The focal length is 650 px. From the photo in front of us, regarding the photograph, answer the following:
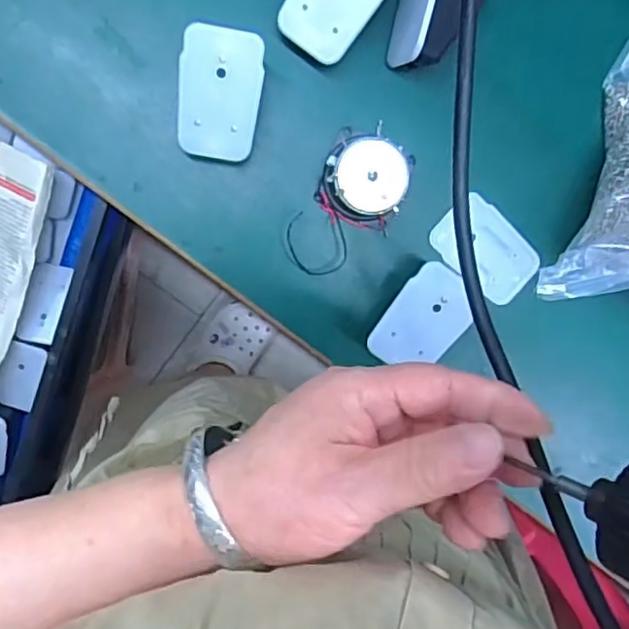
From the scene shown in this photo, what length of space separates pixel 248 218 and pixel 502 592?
25.5 cm

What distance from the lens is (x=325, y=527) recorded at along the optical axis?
8.36 inches

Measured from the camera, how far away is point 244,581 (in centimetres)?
20.9

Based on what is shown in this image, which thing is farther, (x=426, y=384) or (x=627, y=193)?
(x=627, y=193)

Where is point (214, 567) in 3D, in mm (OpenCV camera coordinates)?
(-35, 88, 225)

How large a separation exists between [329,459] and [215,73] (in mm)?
236

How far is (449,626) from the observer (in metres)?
0.220

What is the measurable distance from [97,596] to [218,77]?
0.266 m

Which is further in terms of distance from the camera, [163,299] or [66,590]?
[163,299]

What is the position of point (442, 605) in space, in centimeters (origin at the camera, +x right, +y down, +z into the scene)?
(4.4, 10.1, 22.5)

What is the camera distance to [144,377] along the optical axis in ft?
3.795

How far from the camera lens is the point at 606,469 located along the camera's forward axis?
459 millimetres

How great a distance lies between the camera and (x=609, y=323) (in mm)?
450

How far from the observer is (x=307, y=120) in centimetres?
40.2

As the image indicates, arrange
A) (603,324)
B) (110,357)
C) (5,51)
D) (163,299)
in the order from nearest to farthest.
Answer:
(5,51)
(603,324)
(110,357)
(163,299)

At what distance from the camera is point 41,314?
0.559 metres

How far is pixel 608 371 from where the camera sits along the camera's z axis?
0.456 m

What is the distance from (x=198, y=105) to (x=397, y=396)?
8.69 inches

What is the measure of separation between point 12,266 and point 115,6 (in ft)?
0.804

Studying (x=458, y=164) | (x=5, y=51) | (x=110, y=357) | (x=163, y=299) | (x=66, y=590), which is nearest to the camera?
(x=66, y=590)

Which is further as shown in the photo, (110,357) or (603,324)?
(110,357)

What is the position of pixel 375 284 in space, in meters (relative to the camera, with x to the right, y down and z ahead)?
(0.039, -0.019, 0.421)
